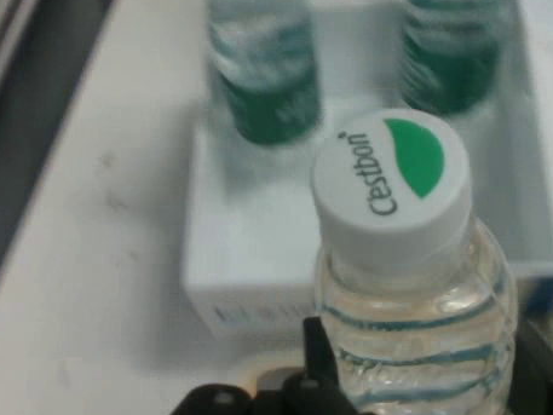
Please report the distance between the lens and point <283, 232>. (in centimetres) Maybe 47.4 cm.
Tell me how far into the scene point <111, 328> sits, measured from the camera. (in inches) 18.2 in from the camera.
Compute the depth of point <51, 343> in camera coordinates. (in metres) The depth is 0.463 m.
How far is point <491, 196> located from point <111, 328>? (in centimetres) Roughly 25.4 cm in a straight line.
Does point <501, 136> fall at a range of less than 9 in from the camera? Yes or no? no
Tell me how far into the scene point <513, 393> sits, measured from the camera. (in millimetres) Maybe 167 mm.
